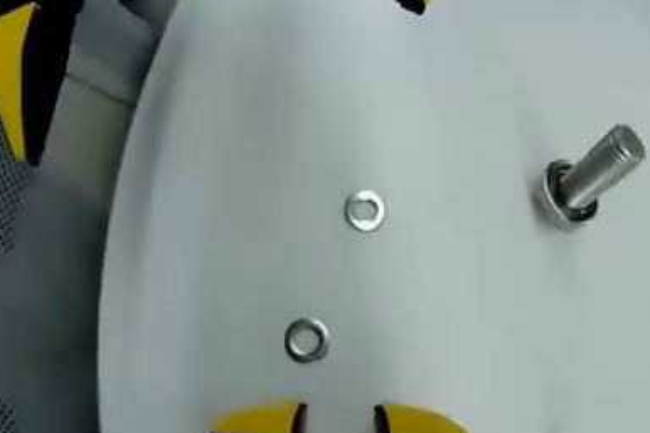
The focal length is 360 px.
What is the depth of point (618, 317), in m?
0.141
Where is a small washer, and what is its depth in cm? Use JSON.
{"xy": [305, 336], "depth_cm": 15.1}
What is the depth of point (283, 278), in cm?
15.9
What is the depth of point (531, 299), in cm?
14.8
